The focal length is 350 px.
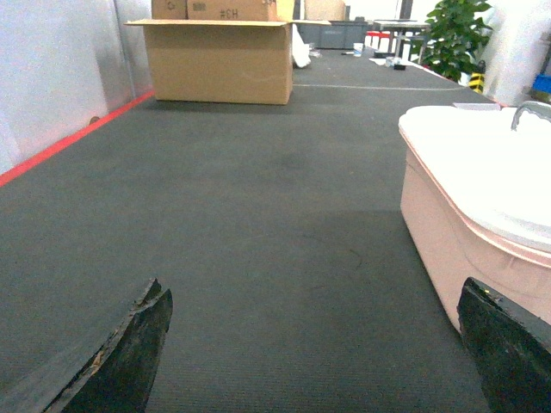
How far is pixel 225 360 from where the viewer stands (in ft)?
1.075

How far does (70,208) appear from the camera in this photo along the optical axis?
1.853ft

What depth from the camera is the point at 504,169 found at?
305 millimetres

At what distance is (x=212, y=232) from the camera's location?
1.669 feet

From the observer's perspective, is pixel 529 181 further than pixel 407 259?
No

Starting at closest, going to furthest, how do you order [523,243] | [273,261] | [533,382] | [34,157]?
[533,382]
[523,243]
[273,261]
[34,157]

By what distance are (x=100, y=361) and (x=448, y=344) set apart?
1.168ft

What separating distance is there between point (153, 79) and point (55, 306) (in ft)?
3.233

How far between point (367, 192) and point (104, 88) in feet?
2.931

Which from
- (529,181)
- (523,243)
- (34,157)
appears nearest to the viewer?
(523,243)

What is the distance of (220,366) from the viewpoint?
322 mm

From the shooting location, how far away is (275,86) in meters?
1.147

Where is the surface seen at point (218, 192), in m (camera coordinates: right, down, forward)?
(-0.115, -0.040, 0.622)

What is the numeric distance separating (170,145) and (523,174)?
2.373ft

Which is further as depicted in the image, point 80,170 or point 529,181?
point 80,170

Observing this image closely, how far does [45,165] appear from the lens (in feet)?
2.335

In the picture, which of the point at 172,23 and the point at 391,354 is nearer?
the point at 391,354

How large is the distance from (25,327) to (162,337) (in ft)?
1.173

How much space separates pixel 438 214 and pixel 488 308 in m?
0.305

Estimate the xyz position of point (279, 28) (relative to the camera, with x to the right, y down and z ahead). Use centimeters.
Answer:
(-1.1, -56.7, 105.0)

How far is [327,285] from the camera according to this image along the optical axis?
416 mm

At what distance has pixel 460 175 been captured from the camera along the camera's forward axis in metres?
0.304

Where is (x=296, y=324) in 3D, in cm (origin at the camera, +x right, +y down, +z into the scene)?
(1.4, 11.6, 36.5)
